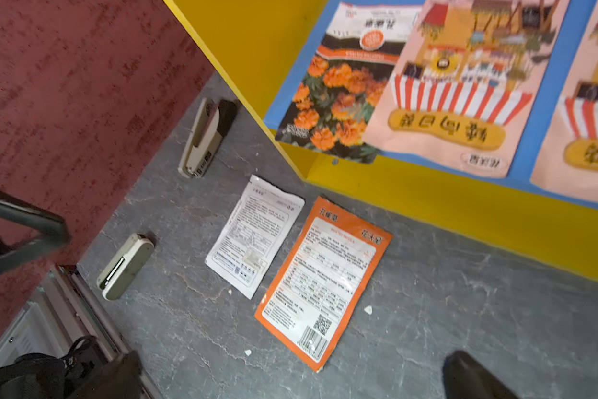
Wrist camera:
- Is the orange-backed bag at pixel (325, 280) leftward or rightward of the gripper?
= right
- Is the white bag at pixel (256, 235) leftward or rightward of the gripper?
= left
- How far forward of the tool tip is the orange-backed bag at pixel (325, 280), along the tool axis? Answer in centimetres. Round it. Just the number.
= 25
- By how much should the gripper move forward to bring its tips level with the white bag at pixel (256, 235)? Answer in centimetres. Round it. Just the number.
= 33
